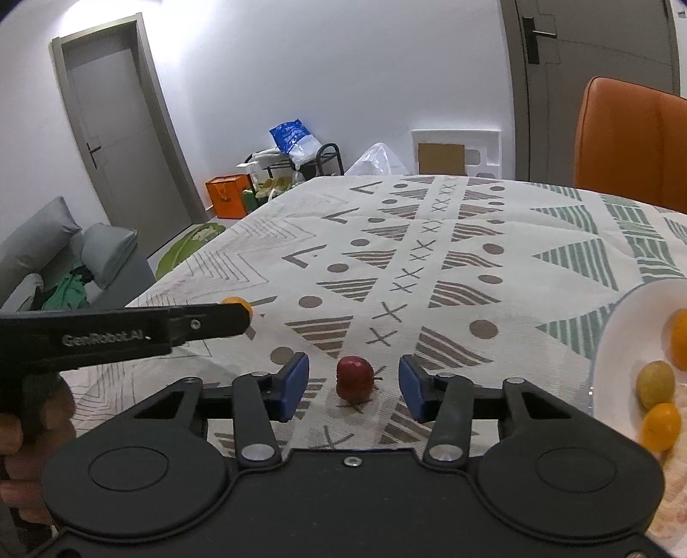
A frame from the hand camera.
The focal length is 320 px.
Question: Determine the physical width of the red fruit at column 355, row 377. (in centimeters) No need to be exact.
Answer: Maybe 2 centimeters.

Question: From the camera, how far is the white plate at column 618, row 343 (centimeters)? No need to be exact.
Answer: 12 centimeters or so.

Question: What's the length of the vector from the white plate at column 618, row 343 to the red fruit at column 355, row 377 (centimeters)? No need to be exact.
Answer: They're about 15 centimeters apart.

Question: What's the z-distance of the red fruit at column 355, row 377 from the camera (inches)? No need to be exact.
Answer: The camera is 7 inches from the red fruit at column 355, row 377.

